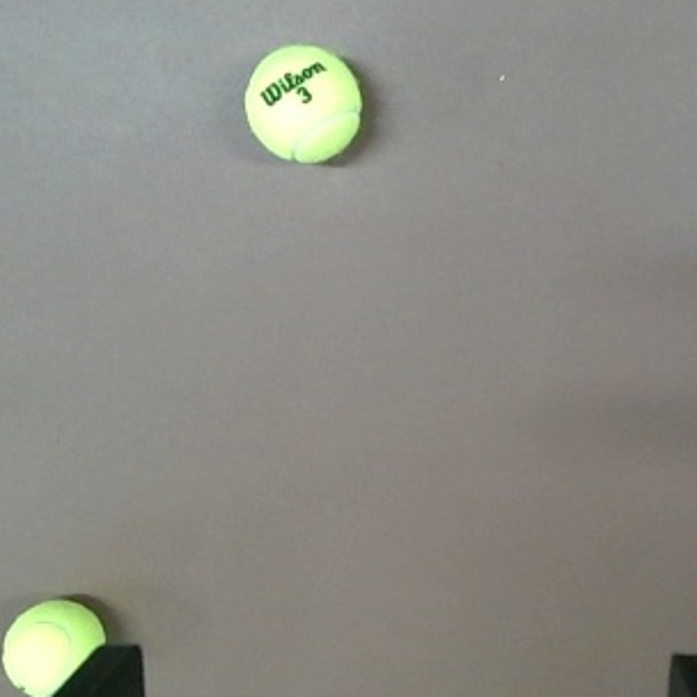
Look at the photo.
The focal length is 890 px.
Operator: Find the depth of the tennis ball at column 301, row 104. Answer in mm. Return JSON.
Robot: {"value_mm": 513}
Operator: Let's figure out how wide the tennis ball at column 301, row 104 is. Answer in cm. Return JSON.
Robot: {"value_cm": 6.7}
